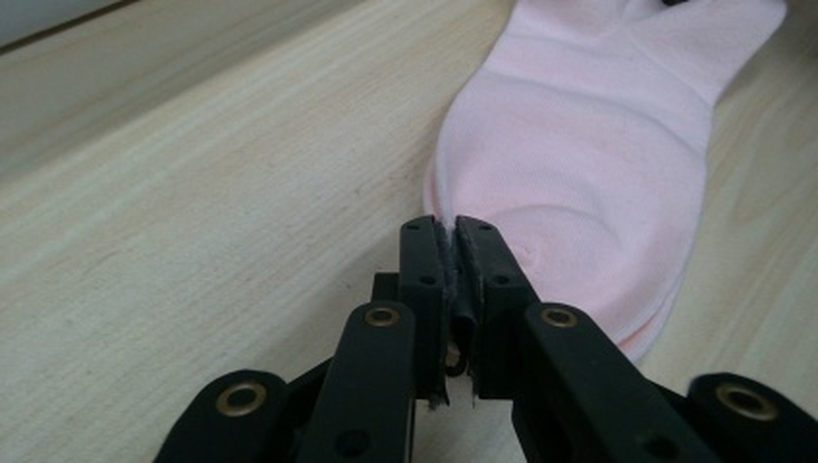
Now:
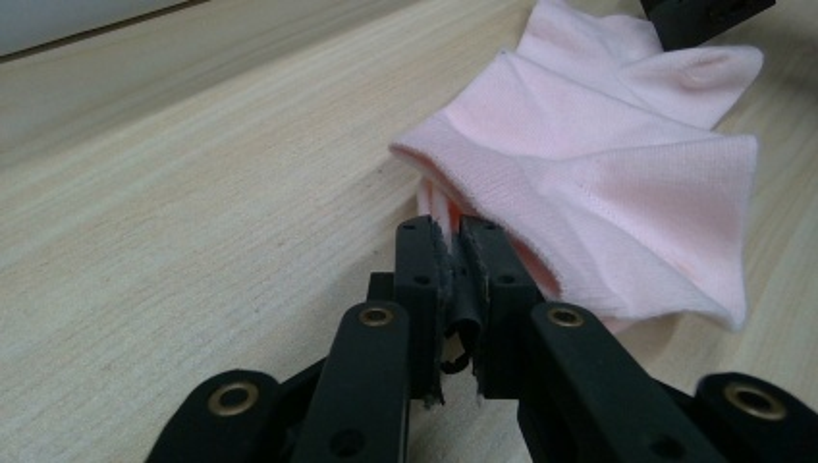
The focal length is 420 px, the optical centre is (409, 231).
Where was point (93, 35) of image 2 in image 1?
[47, 34]
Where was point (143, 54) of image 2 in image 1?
[103, 57]
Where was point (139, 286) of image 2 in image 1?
[104, 329]
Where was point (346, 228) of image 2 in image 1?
[319, 259]
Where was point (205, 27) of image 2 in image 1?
[171, 20]
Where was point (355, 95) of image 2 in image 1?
[335, 99]
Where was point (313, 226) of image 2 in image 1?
[284, 257]
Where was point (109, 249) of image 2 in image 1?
[71, 289]
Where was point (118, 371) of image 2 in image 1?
[84, 422]
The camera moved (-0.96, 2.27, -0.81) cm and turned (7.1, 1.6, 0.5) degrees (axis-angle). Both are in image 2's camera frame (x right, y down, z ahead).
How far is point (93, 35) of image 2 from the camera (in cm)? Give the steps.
In image 1: (47, 34)
Lens distortion: small
With the camera's turn undone = (47, 34) rotated by (-7.1, -1.6, -0.5) degrees = (43, 93)
Shift in y = 93 − 35 = 58 px
Pixels from centre = 93 − 231 = -138 px
Depth = (focal length × move down − pixels from centre × move ahead) ÷ shift = (420 × 2.27 − (-138) × (-0.81)) ÷ 58 = (953.4 − 111.78) ÷ 58 = 841.62 ÷ 58 = 14.5 cm
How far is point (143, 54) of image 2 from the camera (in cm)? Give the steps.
In image 1: (103, 57)
Lens distortion: small
With the camera's turn undone = (103, 57) rotated by (-7.1, -1.6, -0.5) degrees = (97, 115)
Shift in y = 115 − 54 = 61 px
Pixels from centre = 115 − 231 = -116 px
Depth = (focal length × move down − pixels from centre × move ahead) ÷ shift = (420 × 2.27 − (-116) × (-0.81)) ÷ 61 = (953.4 − 93.96) ÷ 61 = 859.44 ÷ 61 = 14.1 cm
